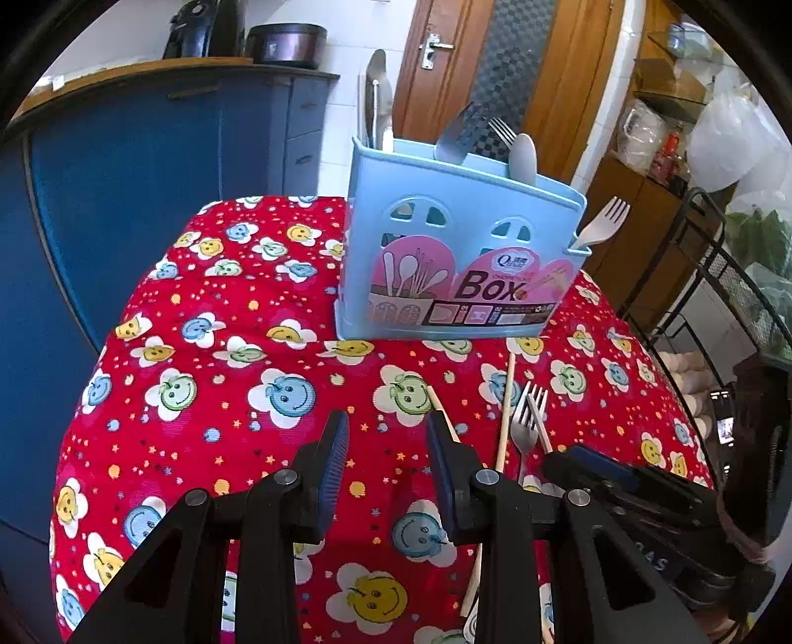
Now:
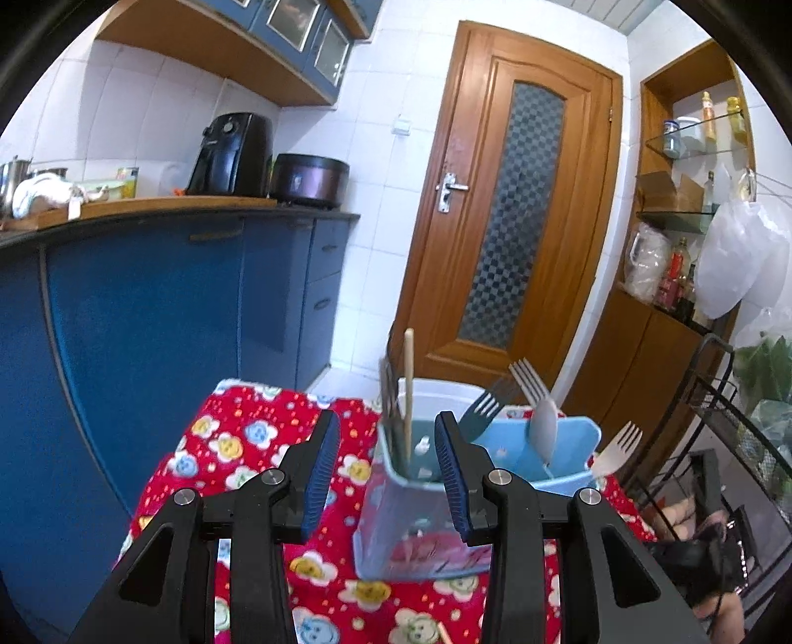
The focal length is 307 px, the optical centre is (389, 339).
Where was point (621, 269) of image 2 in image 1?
[614, 139]
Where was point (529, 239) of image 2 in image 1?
[518, 98]
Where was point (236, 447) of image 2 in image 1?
[216, 246]
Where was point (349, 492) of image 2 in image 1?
[331, 266]
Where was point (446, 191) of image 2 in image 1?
[430, 50]
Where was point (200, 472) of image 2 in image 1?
[180, 272]
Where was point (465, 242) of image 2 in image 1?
[451, 97]
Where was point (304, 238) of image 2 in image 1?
[282, 95]
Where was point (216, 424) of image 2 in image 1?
[197, 234]
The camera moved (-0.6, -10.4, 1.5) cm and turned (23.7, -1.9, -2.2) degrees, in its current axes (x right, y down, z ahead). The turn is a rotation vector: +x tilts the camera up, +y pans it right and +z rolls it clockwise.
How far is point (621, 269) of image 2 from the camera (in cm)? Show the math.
Match in image 1: (614, 139)
Lens distortion: too large to triangulate
Depth ≈ 100.3 cm
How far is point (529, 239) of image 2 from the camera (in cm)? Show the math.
Match in image 1: (518, 98)
Lens distortion: too large to triangulate
Depth ≈ 119.6 cm
